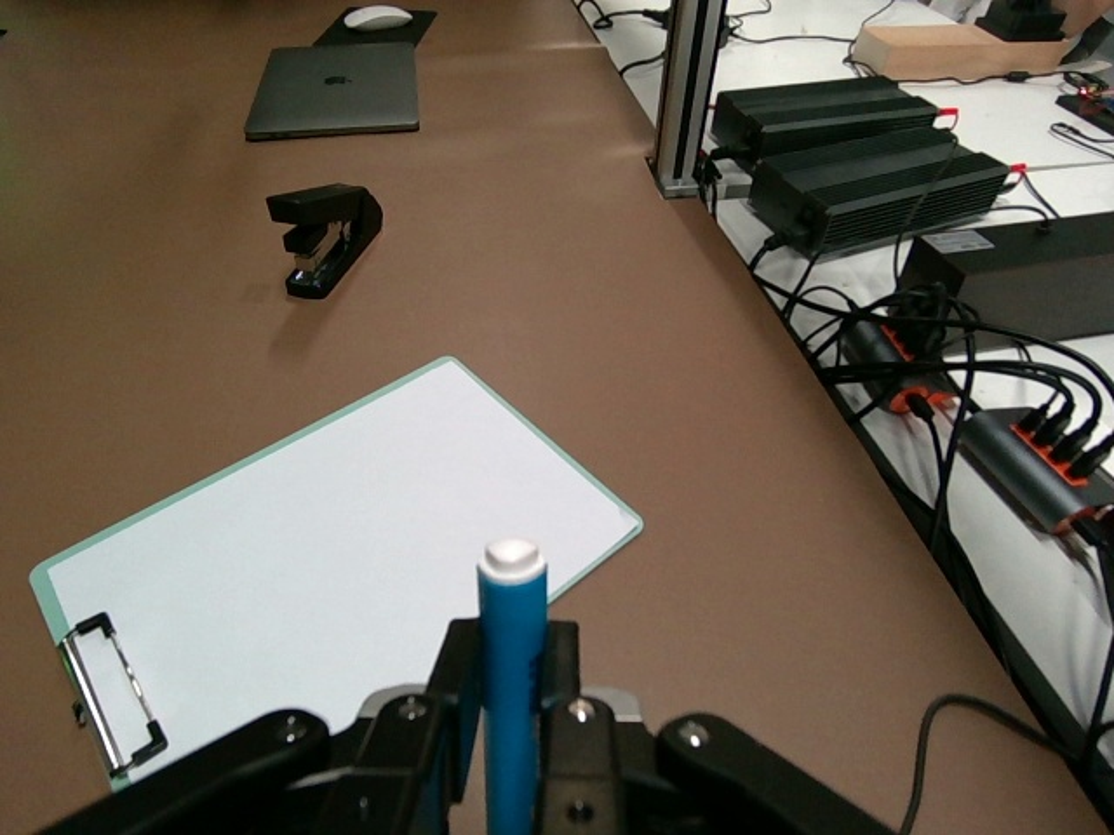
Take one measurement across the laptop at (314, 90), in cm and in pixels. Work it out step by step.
True span ≈ 21.2 cm
Edges: (256, 95), (415, 84)
Span in pixels = √((415 - 256)² + (95 - 84)²) = 159 px
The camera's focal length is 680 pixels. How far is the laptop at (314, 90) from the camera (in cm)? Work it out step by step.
Distance = focal length · true span / span in pixels = 680 · 21.2 / 159 = 90.7 cm
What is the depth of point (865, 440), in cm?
50.7
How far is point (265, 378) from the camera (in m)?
0.526
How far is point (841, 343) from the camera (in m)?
0.560
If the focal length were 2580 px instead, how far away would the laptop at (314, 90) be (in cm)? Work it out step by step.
Distance = focal length · true span / span in pixels = 2580 · 21.2 / 159 = 344.0 cm
